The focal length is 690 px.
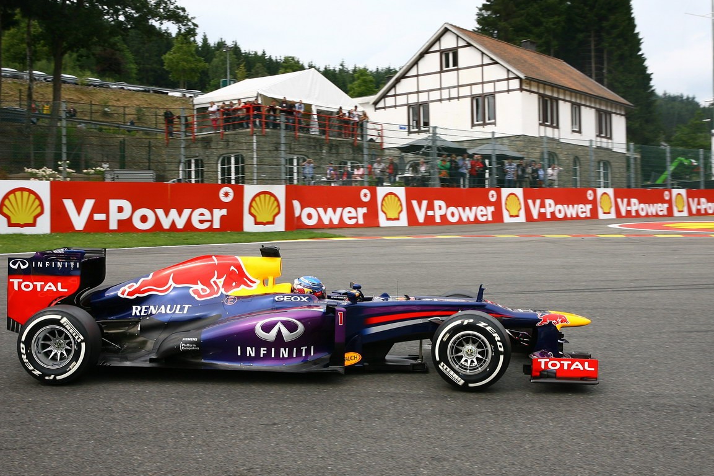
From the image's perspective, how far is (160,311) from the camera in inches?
178

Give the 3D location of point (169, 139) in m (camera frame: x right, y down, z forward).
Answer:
(-4.87, -2.56, 17.92)

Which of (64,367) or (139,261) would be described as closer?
(64,367)

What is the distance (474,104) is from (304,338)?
110 feet

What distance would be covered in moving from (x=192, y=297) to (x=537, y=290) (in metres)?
4.33

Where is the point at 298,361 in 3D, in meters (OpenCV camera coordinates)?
(-0.37, 0.77, 4.31)

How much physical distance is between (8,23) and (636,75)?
54551mm

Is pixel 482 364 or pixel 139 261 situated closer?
pixel 482 364

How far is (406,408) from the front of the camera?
151 inches

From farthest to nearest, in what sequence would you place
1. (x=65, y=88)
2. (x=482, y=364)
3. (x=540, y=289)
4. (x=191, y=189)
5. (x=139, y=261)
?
(x=65, y=88) > (x=191, y=189) > (x=139, y=261) > (x=540, y=289) > (x=482, y=364)

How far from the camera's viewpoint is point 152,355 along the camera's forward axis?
4.38m

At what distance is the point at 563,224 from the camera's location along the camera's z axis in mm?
20417

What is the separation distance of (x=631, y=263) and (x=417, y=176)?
32.3ft

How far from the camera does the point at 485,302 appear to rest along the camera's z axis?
4.49 m

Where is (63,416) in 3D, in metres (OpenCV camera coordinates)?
(-1.56, 0.95, 3.69)

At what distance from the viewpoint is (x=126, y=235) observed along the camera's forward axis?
47.5 feet

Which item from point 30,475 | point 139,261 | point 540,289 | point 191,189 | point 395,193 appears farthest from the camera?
point 395,193

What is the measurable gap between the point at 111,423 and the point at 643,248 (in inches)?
439

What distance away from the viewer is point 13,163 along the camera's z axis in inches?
589

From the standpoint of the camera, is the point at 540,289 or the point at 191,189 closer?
the point at 540,289

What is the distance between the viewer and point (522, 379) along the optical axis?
14.6 feet

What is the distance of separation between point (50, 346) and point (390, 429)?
7.40 feet

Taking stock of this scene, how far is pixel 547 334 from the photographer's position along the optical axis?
14.1 ft
